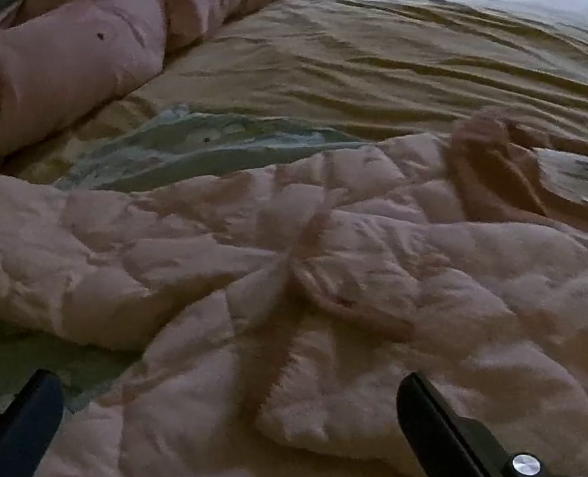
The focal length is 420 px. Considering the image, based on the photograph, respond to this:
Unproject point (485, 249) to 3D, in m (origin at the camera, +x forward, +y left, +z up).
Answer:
(0.221, -0.111, -0.005)

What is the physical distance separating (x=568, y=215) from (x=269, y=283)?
229 mm

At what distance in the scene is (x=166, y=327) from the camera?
0.245 meters

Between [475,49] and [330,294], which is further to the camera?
[475,49]

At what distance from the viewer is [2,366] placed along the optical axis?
264 mm

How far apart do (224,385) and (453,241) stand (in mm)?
154

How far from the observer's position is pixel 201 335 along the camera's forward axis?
234mm

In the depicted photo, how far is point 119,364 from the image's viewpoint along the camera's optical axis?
25.7 cm

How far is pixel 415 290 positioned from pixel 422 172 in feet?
0.420

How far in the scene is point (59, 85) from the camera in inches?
20.95

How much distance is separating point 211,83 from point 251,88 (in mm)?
87

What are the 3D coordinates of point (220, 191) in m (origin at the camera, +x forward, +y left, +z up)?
(0.332, 0.059, 0.039)

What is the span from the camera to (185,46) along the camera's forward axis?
2.489ft

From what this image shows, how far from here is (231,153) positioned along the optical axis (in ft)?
1.368

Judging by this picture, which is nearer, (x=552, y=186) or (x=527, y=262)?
(x=527, y=262)

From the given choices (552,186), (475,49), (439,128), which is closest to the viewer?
(552,186)

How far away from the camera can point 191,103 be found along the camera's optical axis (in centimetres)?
56.2

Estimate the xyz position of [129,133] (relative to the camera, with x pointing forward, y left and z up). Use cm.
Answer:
(53.0, 22.4, 14.9)

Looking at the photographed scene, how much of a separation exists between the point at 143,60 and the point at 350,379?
0.665 m

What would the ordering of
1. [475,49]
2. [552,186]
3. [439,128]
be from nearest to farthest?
1. [552,186]
2. [439,128]
3. [475,49]

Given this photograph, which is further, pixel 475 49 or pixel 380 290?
pixel 475 49

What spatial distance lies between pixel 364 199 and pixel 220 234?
0.108m

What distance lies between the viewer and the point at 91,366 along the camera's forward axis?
257 millimetres
